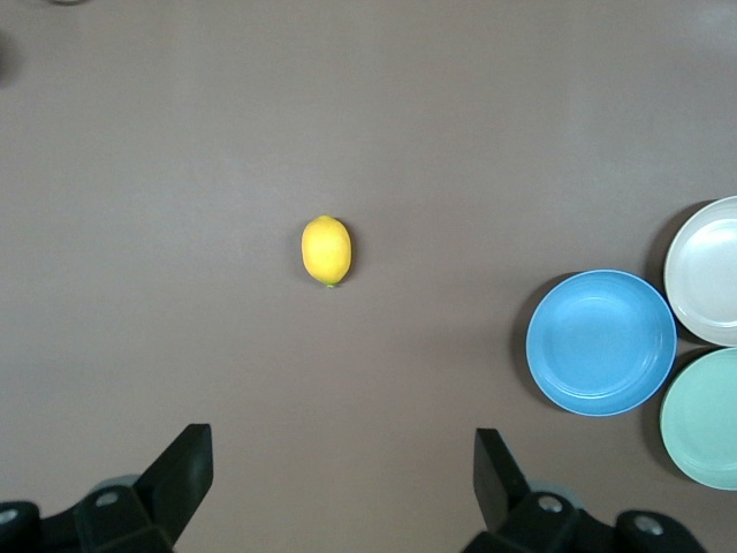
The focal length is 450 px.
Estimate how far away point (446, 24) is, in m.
0.583
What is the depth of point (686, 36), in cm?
57.7
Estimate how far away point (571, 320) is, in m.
0.606
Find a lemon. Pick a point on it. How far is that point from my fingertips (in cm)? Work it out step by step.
Where the fingertips would meet: pixel (344, 450), depth ≈ 16.4 cm
Lemon: pixel (326, 241), depth ≈ 55.4 cm
Ahead = object depth − fingertip depth = 55.4 − 16.4 = 39.0 cm
Right of the fingertips ≈ -4.6 cm
Down from the fingertips ≈ -11.2 cm
Straight-line distance = √(ahead² + right² + down²) = √(39.0² + (-4.6)² + (-11.2)²) = 40.8 cm
